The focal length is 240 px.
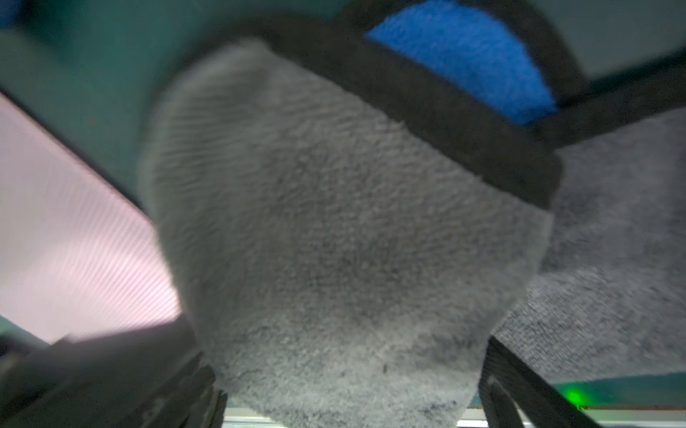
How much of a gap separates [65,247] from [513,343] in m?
0.33

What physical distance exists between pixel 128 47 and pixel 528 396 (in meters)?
0.19

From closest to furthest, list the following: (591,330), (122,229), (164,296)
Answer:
(591,330)
(122,229)
(164,296)

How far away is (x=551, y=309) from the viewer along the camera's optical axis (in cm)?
11.8

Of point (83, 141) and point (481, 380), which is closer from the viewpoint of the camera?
point (481, 380)

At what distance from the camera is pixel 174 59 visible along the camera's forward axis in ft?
0.33

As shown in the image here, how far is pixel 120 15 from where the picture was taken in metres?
0.10

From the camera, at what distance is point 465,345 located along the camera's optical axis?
8.6cm

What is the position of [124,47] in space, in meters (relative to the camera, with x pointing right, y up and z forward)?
(-0.095, 0.067, 0.103)

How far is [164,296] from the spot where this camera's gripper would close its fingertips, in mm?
182

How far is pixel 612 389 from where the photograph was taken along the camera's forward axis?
0.457ft

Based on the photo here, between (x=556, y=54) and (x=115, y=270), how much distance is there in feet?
0.95

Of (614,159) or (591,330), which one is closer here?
(614,159)

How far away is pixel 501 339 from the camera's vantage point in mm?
135

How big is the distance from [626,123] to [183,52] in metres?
0.16

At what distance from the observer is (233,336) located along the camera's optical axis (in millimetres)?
88

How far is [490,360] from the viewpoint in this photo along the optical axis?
0.08m

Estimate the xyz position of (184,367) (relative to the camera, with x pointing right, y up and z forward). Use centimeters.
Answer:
(-4.7, -4.3, 7.1)

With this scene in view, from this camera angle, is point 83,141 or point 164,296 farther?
point 164,296

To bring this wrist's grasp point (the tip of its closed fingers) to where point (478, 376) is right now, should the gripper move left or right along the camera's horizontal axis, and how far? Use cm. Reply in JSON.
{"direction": "right", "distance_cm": 4.4}

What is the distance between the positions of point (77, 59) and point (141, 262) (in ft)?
0.41

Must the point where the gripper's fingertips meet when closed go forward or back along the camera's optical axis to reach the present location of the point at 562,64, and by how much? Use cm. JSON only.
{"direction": "back", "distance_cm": 2.0}

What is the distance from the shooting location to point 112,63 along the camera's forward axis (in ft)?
0.36

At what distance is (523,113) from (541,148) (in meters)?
0.01

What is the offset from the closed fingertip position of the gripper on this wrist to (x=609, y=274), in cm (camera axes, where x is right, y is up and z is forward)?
(10.9, 2.6, 0.9)

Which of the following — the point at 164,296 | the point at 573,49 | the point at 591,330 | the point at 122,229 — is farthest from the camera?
the point at 164,296

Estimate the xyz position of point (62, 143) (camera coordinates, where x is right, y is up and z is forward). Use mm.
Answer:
(-161, 37, 137)
